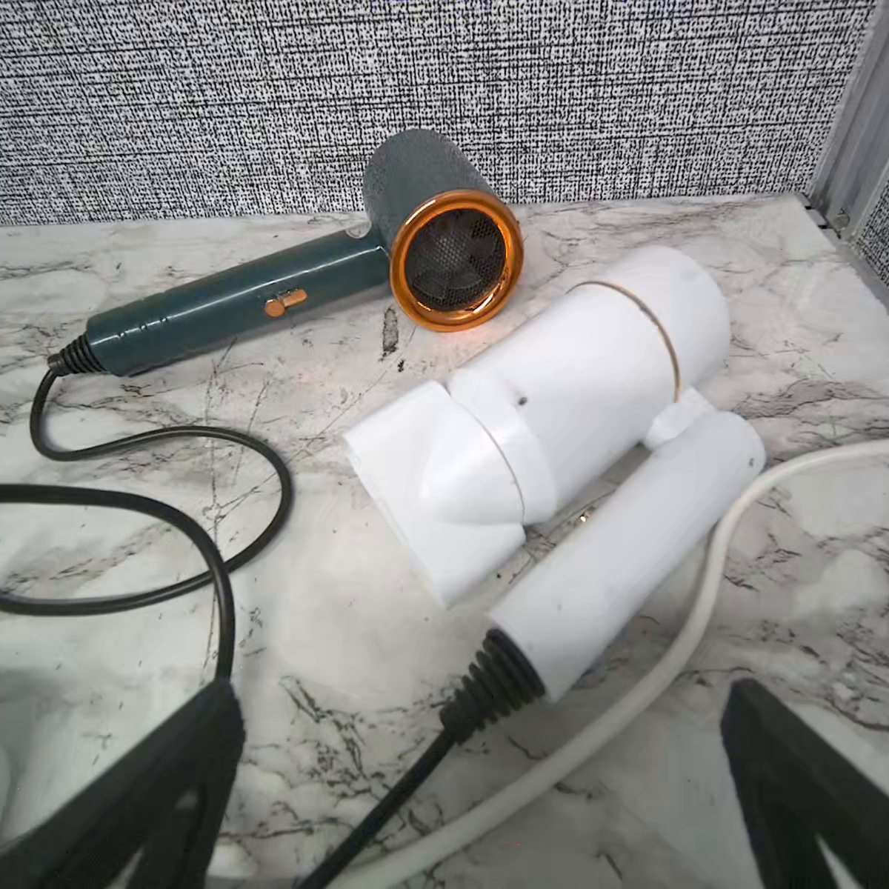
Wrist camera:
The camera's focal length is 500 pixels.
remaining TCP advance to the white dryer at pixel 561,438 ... 8.6 centimetres.
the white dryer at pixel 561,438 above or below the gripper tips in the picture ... Above.
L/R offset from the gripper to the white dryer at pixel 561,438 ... Right: 2.4 centimetres.
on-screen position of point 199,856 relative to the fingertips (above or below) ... Below.
